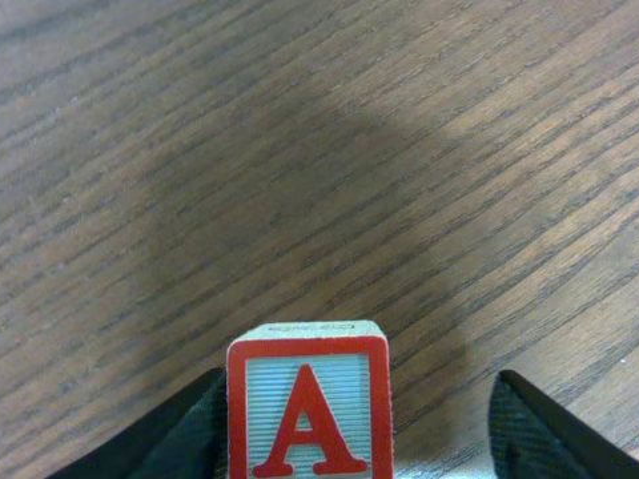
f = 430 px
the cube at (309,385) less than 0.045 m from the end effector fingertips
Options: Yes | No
Yes

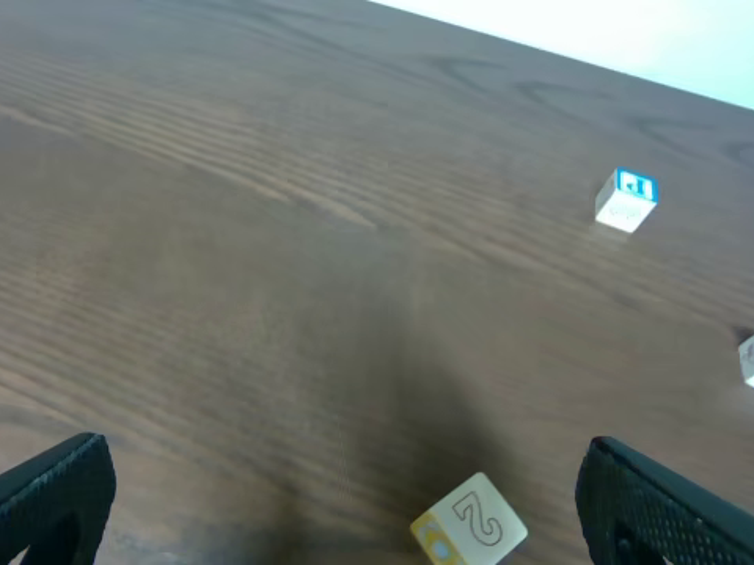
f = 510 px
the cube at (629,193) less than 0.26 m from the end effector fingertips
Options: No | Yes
No

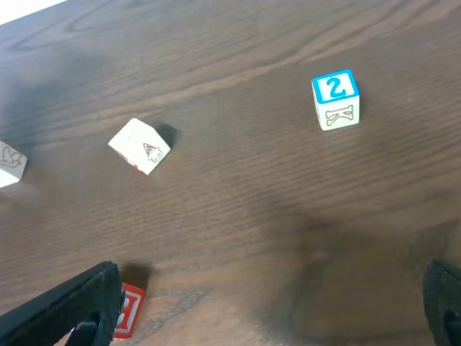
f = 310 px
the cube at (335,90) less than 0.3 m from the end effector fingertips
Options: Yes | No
Yes

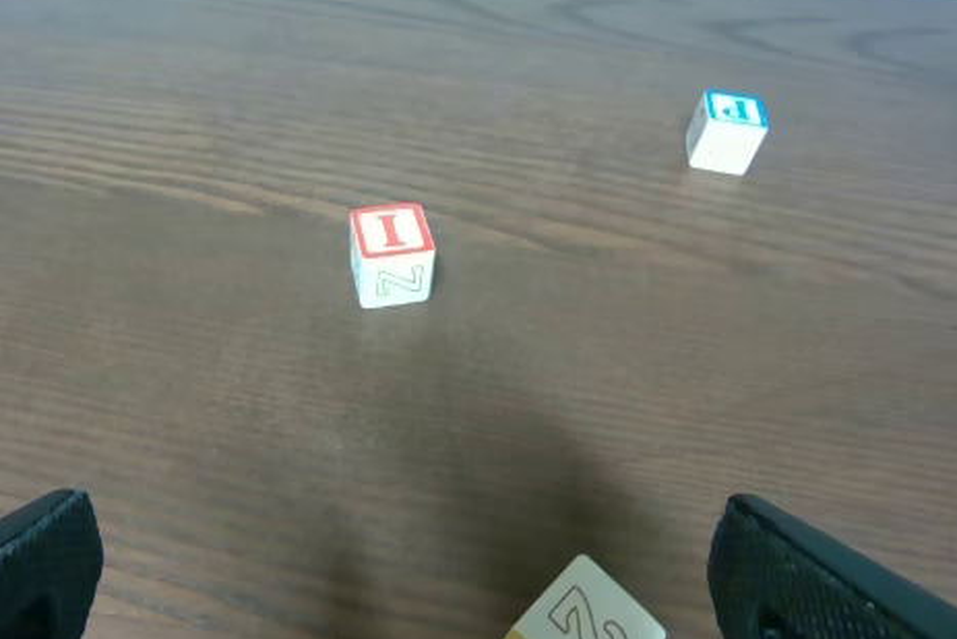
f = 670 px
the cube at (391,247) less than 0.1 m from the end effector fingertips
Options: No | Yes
No

